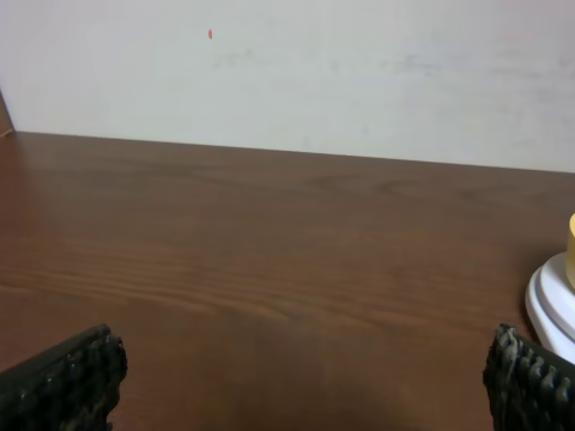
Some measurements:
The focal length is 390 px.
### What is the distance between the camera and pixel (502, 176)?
Pixel (502, 176) sits about 54.8 cm away.

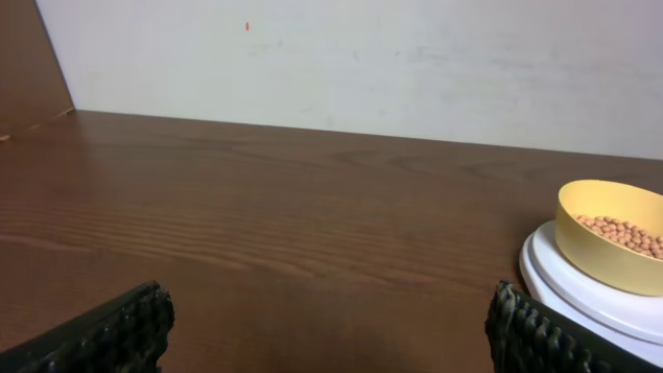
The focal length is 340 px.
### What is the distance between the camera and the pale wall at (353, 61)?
The pale wall at (353, 61) sits about 54.7 cm away.

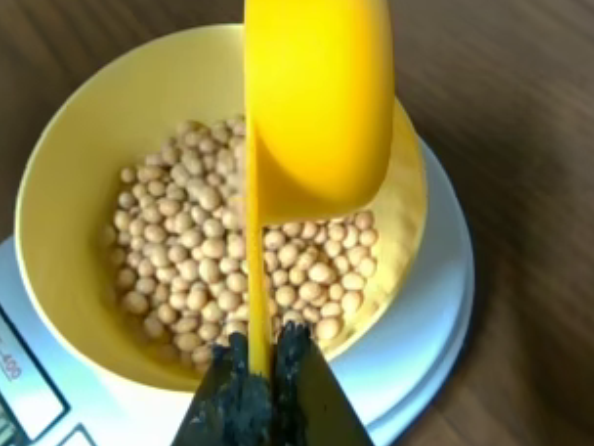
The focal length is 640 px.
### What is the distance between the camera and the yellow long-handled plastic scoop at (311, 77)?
The yellow long-handled plastic scoop at (311, 77) sits about 11.0 cm away.

